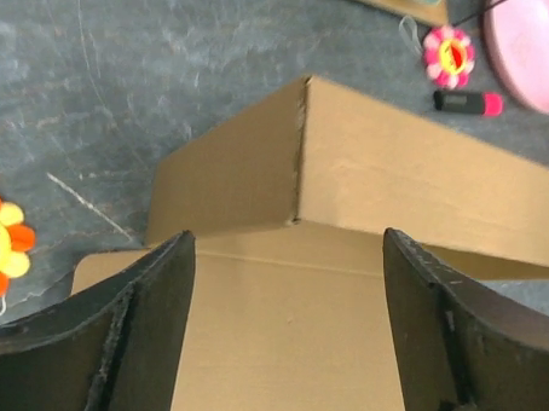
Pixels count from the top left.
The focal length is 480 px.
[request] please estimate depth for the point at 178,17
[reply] It's roughly 35.8cm from the lens.
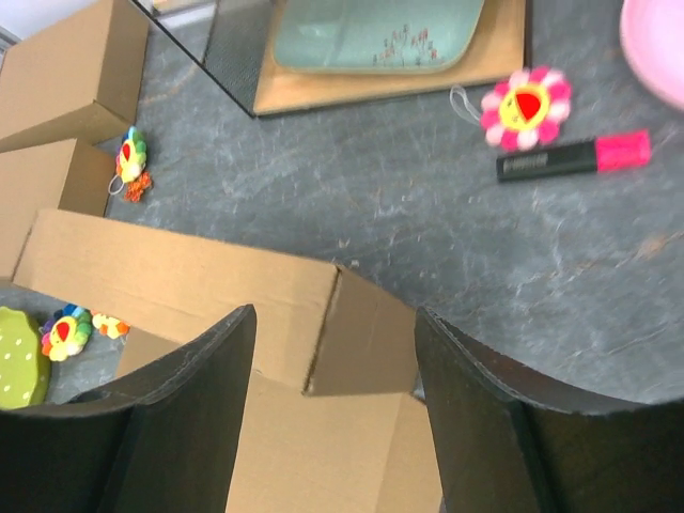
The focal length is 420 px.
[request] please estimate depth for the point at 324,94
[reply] It's roughly 43.7cm from the lens.
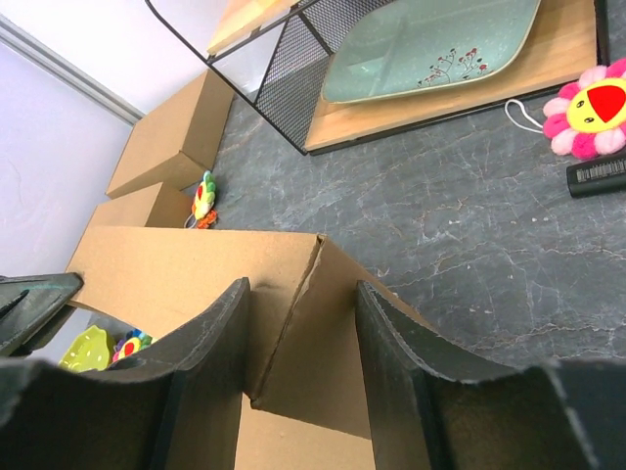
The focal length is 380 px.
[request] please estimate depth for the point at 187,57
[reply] It's roughly 65.4cm from the lens.
